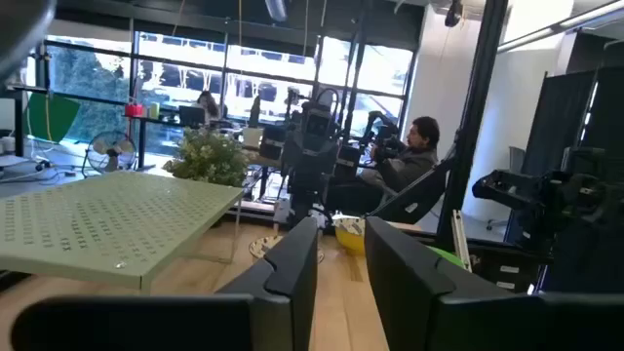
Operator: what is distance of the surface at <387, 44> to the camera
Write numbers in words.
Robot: Three hundred sixty-eight centimetres.
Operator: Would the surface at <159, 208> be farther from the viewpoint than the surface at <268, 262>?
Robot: Yes.
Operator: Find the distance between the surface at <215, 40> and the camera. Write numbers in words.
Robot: Three hundred seventy centimetres.
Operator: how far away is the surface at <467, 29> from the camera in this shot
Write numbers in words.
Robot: Three hundred fifty-one centimetres.
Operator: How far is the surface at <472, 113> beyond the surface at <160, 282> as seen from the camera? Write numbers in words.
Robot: Twenty-five centimetres.
